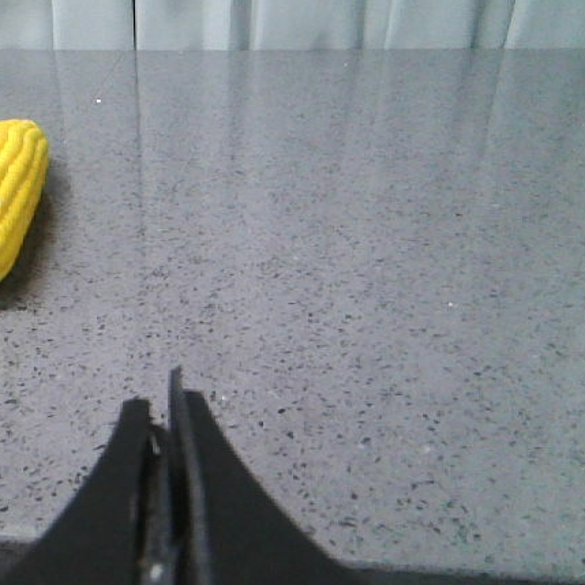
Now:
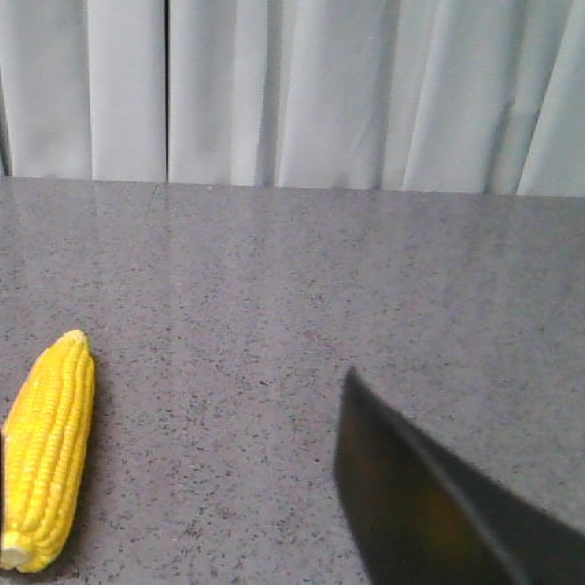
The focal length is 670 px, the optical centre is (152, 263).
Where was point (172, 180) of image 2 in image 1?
[141, 48]
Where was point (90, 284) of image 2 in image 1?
[49, 114]
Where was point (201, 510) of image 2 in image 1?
[169, 259]
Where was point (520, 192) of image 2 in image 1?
[508, 45]
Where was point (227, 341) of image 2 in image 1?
[199, 147]
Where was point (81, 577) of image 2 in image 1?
[28, 310]
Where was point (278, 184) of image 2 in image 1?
[254, 47]
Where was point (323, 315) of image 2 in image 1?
[305, 127]
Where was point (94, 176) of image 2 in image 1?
[56, 46]
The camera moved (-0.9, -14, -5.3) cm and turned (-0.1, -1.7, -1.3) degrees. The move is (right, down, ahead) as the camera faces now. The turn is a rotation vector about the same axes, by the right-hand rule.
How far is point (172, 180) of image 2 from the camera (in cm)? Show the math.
Same point in image 1: (141, 48)
Lens distortion: small
Without the rotation = (141, 48) rotated by (0.1, 1.7, 1.3) degrees = (166, 47)
Shift in y = 47 − 180 = -133 px
Pixels from centre = 47 − 263 = -216 px
Depth = (focal length × move down − pixels from centre × move ahead) / shift = (670 × (-14) − (-216) × (-5.3)) / (-133) = (-9380 − 1144.8) / (-133) = -10524.8 / (-133) = 79.1 cm
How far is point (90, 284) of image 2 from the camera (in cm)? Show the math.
Same point in image 1: (49, 114)
Lens distortion: small
Without the rotation = (49, 114) rotated by (0.1, 1.7, 1.3) degrees = (73, 111)
Shift in y = 111 − 284 = -173 px
Pixels from centre = 111 − 263 = -152 px
Depth = (focal length × move down − pixels from centre × move ahead) / shift = (670 × (-14) − (-152) × (-5.3)) / (-173) = (-9380 − 805.6) / (-173) = -10185.6 / (-173) = 58.9 cm
